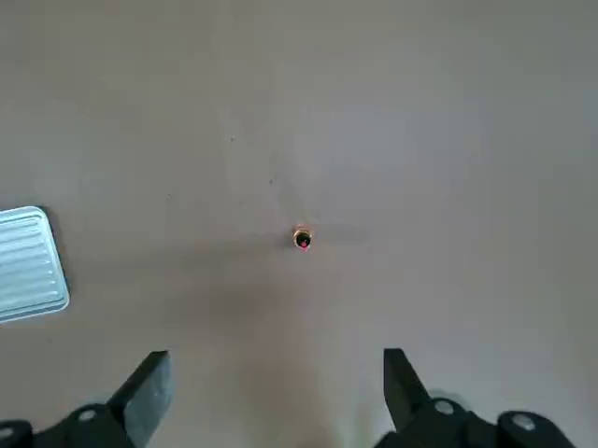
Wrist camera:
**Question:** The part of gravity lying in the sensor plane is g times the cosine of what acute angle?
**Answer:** 84°

